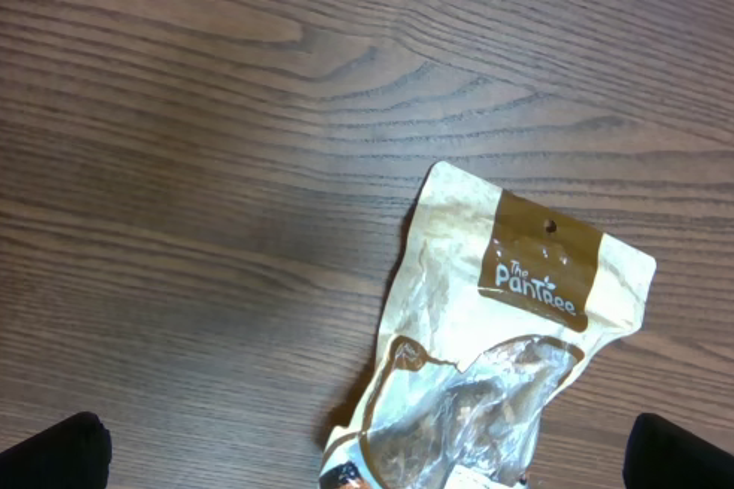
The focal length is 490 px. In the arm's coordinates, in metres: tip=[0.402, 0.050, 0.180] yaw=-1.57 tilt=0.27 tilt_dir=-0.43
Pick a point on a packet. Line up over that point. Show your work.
Packet: pixel (522, 288)
Where the gripper would land: (321, 259)
Offset right in the picture ≈ 0.110 m
Offset up in the picture ≈ -0.012 m
Picture right, in the arm's axes = (cos(yaw), sin(yaw)) = (cos(-1.57), sin(-1.57)) = (0.001, -1.000)
Picture up, in the arm's axes = (-sin(yaw), cos(yaw)) = (1.000, 0.001)
Move = offset right * picture right + offset up * picture up = 0.110 * (0.001, -1.000) + (-0.012) * (1.000, 0.001) = (-0.012, -0.110) m
Goal = tip + move = (0.402, 0.050) + (-0.012, -0.110) = (0.390, -0.060) m
Distance to move = sqrt((-0.012)^2 + (-0.110)^2) = 0.111 m
Lined up to begin with (within 0.02 m)? 0.111 >= 0.02, so no
